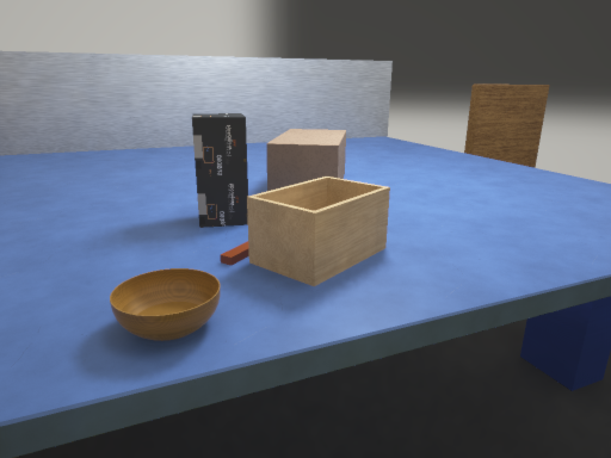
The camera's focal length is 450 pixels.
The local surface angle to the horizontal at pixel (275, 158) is 90 degrees.
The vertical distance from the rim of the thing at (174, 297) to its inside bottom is 0.029 m.
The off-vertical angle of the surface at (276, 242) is 0 degrees.
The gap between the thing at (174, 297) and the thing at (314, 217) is 0.098 m.
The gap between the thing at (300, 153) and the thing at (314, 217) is 0.178 m.
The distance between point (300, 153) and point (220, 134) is 0.203 m.
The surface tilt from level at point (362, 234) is 90 degrees.
